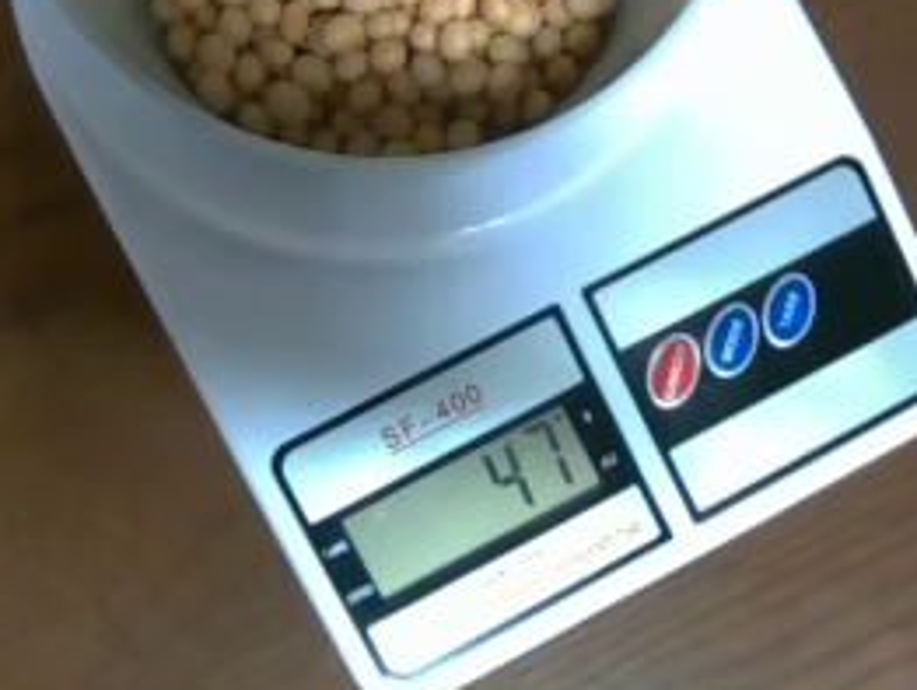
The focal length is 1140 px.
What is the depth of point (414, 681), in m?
0.237
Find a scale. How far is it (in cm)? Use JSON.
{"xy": [526, 404], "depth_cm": 23.7}
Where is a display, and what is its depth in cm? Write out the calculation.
Pixel: (519, 474)
Edge pixels: (363, 557), (580, 444)
Size in pixels = √((580 − 363)² + (557 − 444)²) = 245 px
Actual size ≈ 5.1 cm
Depth = focal length × actual size / size in pixels = 1140 × 5.1 / 245 = 23.7 cm
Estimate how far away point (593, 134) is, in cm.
23.1
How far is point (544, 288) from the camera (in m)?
0.237
